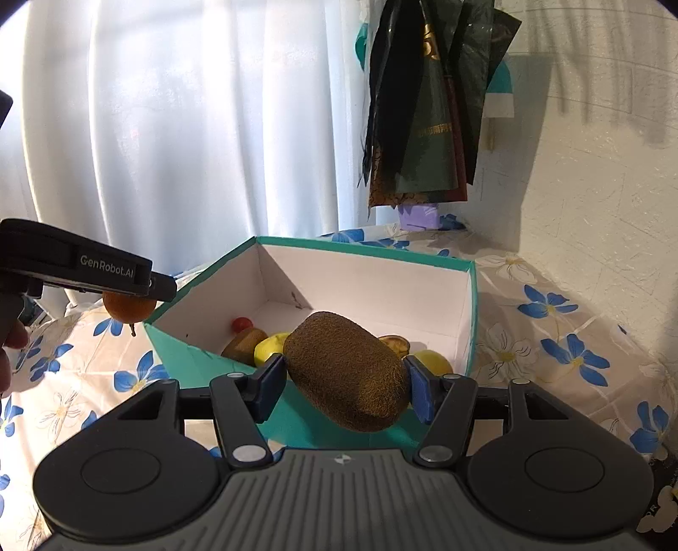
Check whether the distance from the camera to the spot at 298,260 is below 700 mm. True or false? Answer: True.
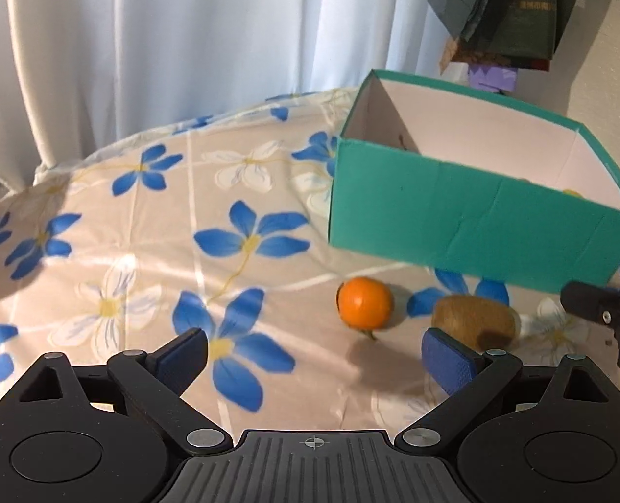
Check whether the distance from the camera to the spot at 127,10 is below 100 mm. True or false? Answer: False.
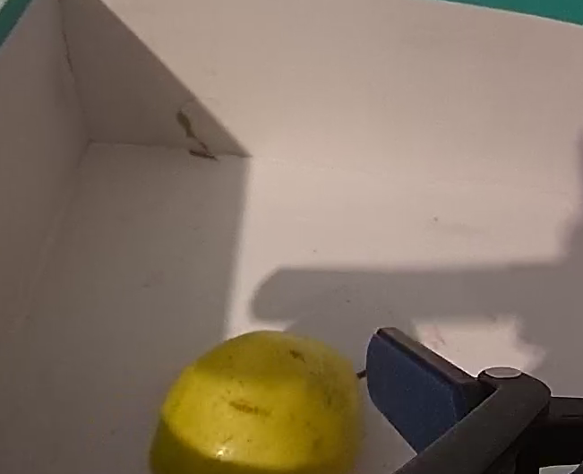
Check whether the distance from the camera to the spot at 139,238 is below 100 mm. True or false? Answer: False.
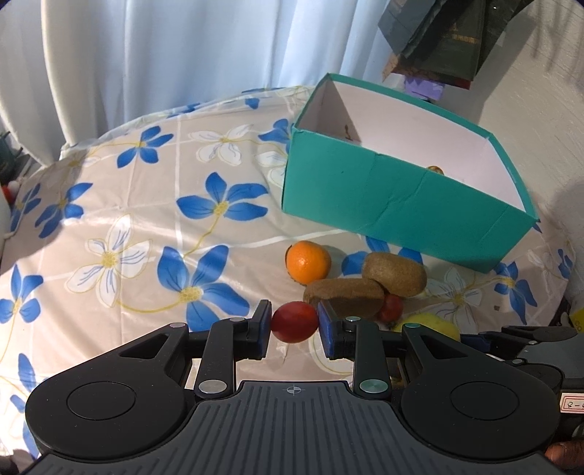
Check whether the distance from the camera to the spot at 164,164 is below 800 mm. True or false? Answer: True.
